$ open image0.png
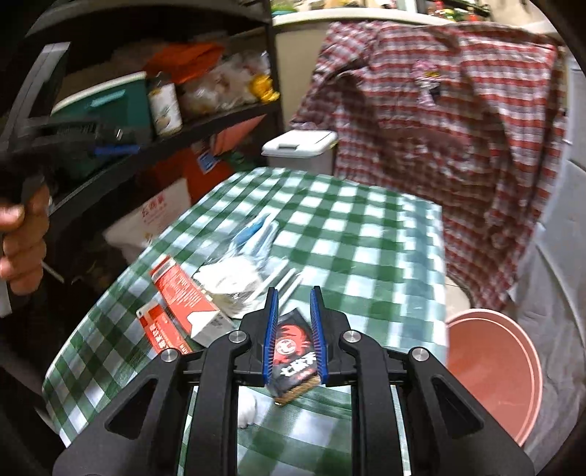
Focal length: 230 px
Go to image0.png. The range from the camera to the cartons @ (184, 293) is 210 millimeters.
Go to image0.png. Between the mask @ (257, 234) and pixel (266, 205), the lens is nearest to the mask @ (257, 234).
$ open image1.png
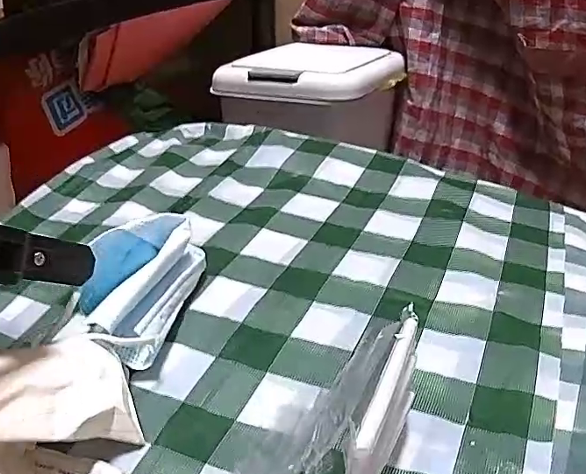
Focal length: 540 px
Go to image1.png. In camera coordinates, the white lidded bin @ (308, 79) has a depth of 598 millimeters.
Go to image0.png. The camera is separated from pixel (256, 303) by 248 millimeters.
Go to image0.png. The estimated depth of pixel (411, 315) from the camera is 219 millimeters.
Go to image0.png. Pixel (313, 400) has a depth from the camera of 165 millimeters.
